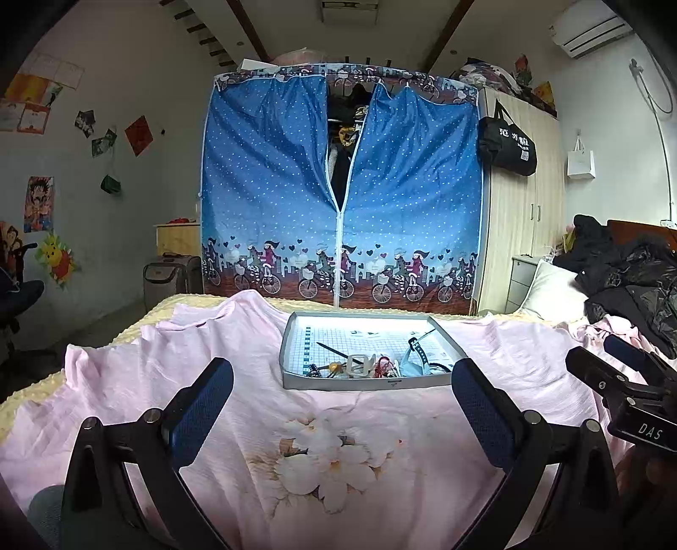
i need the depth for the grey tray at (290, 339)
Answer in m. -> 0.529
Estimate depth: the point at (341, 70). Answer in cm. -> 104.7
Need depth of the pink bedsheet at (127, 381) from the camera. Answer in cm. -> 26.5
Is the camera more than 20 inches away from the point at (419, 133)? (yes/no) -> yes
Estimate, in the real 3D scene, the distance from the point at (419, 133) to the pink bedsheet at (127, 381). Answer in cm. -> 142.1
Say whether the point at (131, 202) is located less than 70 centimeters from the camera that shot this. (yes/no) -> no
